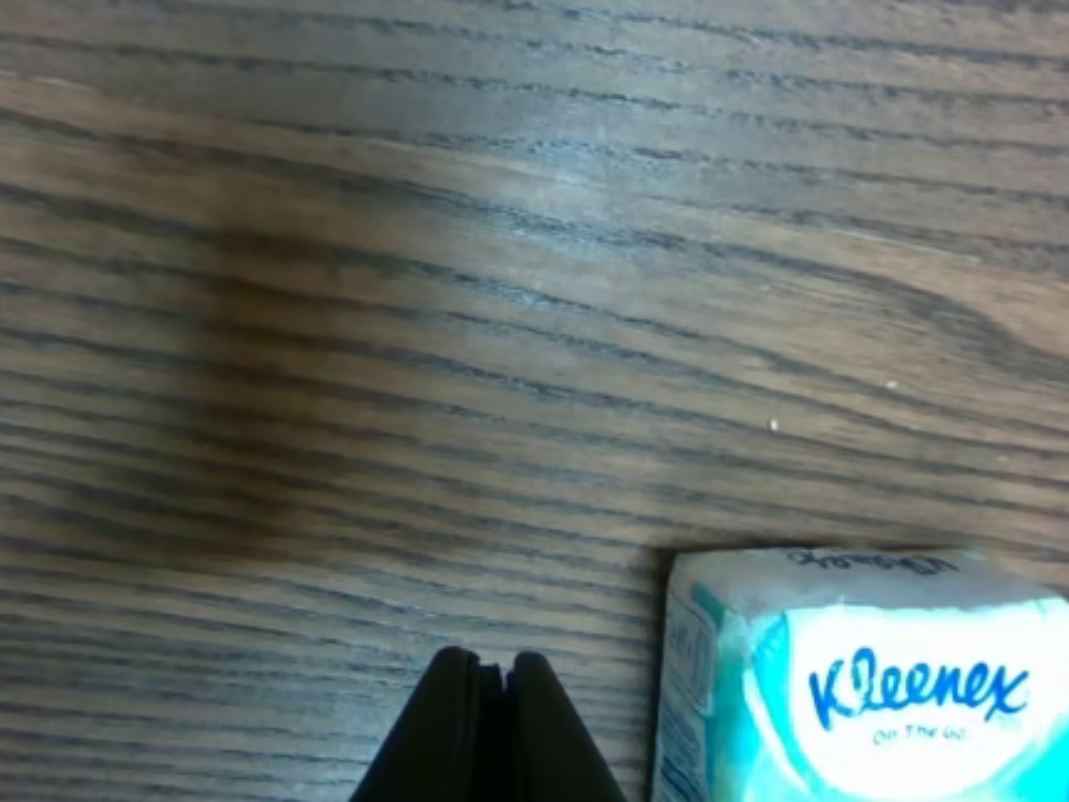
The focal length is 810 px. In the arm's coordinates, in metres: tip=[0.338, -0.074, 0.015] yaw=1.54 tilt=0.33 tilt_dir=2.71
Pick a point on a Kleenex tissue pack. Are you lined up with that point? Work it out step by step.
Kleenex tissue pack: pixel (879, 674)
Going straight down, the gripper lands at: (462, 611)
Offset right in the image ≈ 0.050 m
Offset up in the image ≈ 0.001 m
Image right, in the arm's axes = (cos(yaw), sin(yaw)) = (cos(1.54), sin(1.54)) = (0.031, 1.000)
Image up, in the arm's axes = (-sin(yaw), cos(yaw)) = (-1.000, 0.031)
Move = offset right · image right + offset up · image up = 0.050 · (0.031, 1.000) + 0.001 · (-1.000, 0.031) = (0.001, 0.050) m
New position = tip + move = (0.338, -0.074) + (0.001, 0.050) = (0.339, -0.024) m
Distance to move = √(0.001² + 0.050²) = 0.050 m
Lined up (within 0.02 m)? 0.050 ≥ 0.02, so no
